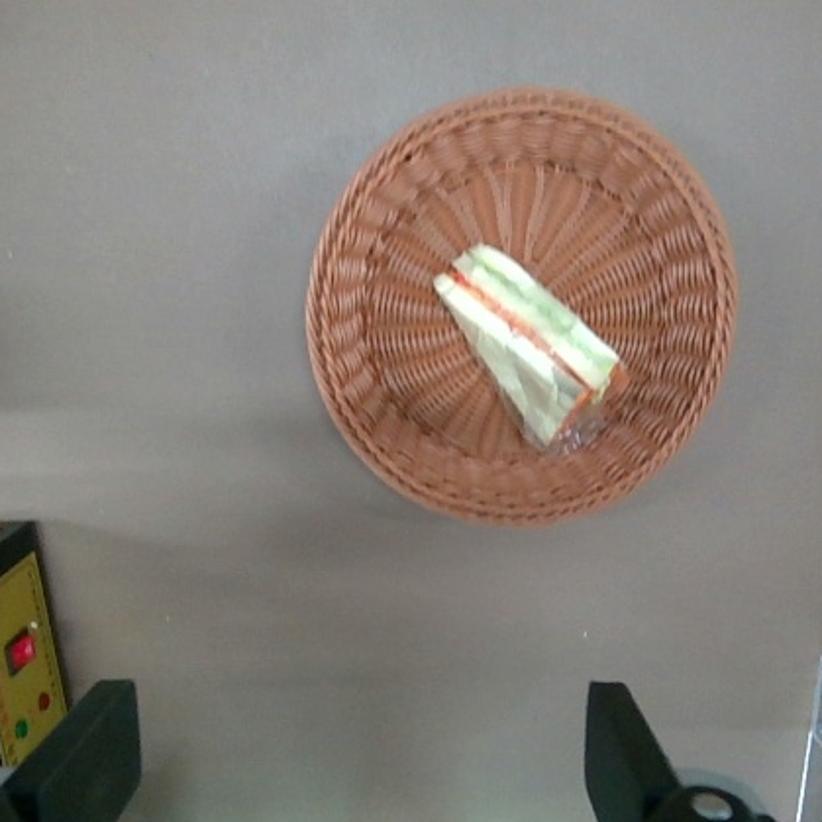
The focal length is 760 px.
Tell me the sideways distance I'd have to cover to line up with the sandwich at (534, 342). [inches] Probably 3.2 inches right.
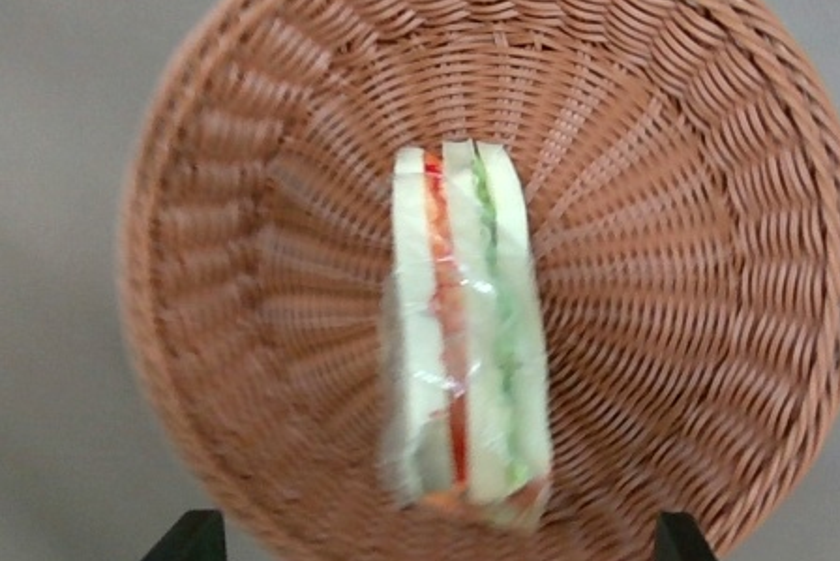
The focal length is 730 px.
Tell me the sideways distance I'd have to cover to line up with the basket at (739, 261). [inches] Probably 4.6 inches right.
